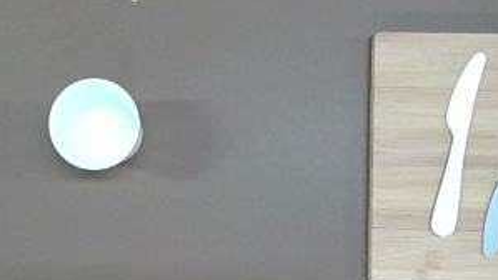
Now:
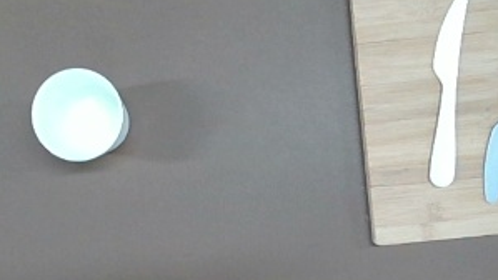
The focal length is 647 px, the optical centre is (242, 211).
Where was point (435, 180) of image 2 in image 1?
[436, 229]
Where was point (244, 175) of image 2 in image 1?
[249, 202]
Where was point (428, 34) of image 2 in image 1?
[445, 86]
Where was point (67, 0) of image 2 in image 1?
[96, 10]
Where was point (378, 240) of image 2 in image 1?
out of view
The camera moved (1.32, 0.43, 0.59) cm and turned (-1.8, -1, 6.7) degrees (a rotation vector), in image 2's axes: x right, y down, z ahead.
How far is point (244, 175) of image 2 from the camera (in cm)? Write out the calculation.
In image 1: (249, 202)
Lens distortion: small
Without the rotation = (249, 202) rotated by (1.8, 1, -6.7) degrees = (258, 180)
Shift in x = 258 - 244 = 14 px
Pixels from centre = 258 - 242 = 16 px
Depth = (focal length · move right - pixels from centre · move ahead) / shift = (647 · 1.32 - 16 · 0.59) / 14 = (854.04 - 9.44) / 14 = 844.6 / 14 = 60.3 cm
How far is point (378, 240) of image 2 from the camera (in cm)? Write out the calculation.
In image 1: out of view, so can't triangulate
Depth ≈ 60.3 cm
